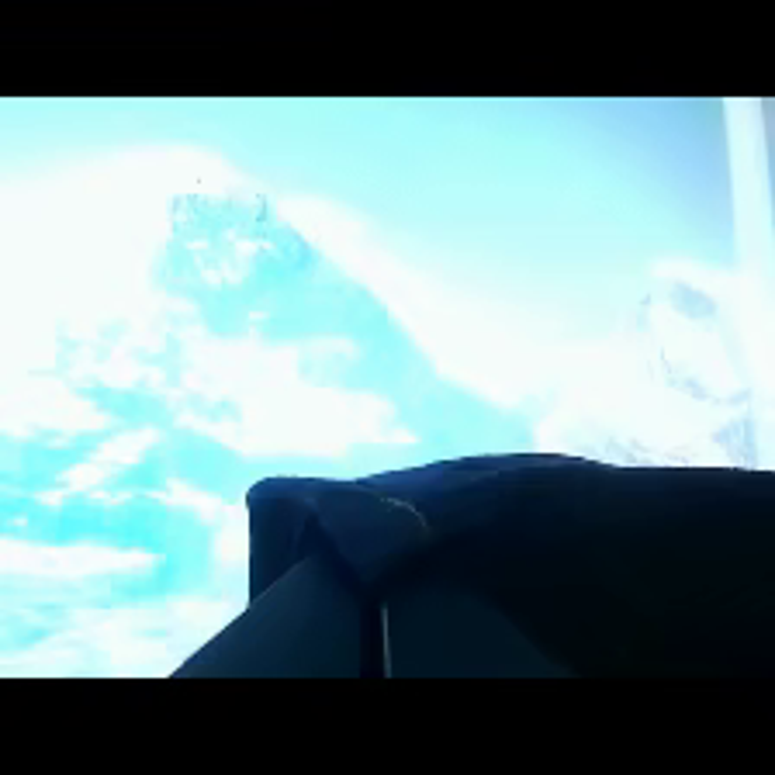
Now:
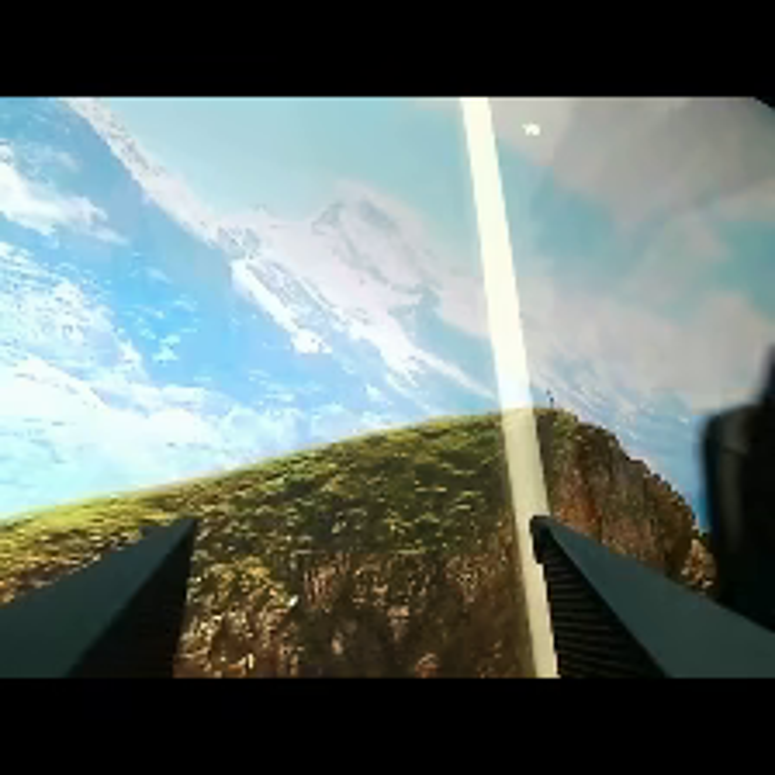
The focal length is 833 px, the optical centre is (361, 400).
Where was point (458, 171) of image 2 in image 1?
out of view
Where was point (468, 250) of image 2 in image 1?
out of view
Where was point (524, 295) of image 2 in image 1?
out of view
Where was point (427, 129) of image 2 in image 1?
out of view
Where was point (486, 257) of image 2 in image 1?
out of view
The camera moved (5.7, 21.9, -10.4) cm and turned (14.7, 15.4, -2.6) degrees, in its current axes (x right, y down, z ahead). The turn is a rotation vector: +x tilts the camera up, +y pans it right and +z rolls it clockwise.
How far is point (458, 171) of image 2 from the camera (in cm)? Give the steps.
Match in image 1: out of view, so can't triangulate
Estimated depth ≈ 62.4 cm
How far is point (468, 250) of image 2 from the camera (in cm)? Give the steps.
Match in image 1: out of view, so can't triangulate
Estimated depth ≈ 59.4 cm
